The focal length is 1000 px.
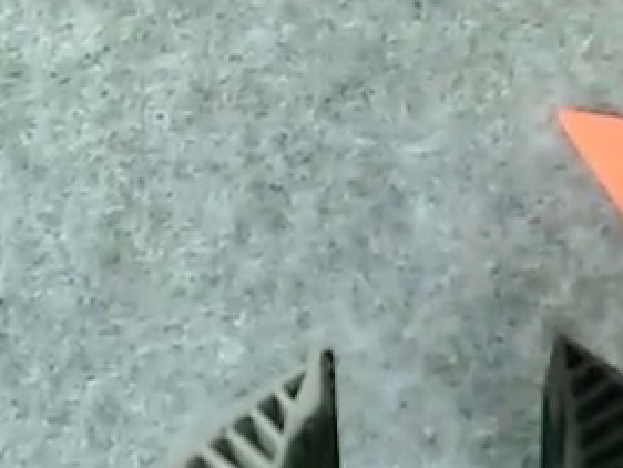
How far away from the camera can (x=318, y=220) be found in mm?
170

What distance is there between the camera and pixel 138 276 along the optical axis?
178 millimetres

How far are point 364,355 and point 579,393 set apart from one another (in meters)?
0.048

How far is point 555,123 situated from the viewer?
0.527 feet

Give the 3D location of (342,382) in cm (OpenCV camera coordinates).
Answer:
(0.5, 2.4, 16.3)

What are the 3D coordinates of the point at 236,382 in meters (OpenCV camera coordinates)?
(-0.012, 0.025, 0.169)

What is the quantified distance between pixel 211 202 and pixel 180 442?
40 millimetres

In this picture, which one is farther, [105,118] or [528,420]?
[105,118]

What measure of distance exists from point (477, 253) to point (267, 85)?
0.048 metres

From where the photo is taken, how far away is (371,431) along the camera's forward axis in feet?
0.527

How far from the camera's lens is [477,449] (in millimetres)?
155

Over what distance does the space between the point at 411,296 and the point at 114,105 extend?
0.065m

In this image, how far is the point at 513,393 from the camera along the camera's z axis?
15.5 cm

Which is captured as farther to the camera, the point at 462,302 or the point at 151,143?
the point at 151,143

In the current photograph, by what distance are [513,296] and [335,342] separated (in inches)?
1.19

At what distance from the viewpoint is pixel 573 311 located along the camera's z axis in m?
0.154

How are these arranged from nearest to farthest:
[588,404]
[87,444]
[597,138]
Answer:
1. [588,404]
2. [597,138]
3. [87,444]

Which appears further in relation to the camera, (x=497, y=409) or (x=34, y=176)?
(x=34, y=176)

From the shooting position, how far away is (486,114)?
164 millimetres

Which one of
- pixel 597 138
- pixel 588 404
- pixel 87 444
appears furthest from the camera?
pixel 87 444

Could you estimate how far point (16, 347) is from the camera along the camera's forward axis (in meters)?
0.182

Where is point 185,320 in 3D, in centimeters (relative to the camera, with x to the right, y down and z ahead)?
(-2.1, 1.5, 17.3)

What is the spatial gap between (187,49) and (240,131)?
0.019 m
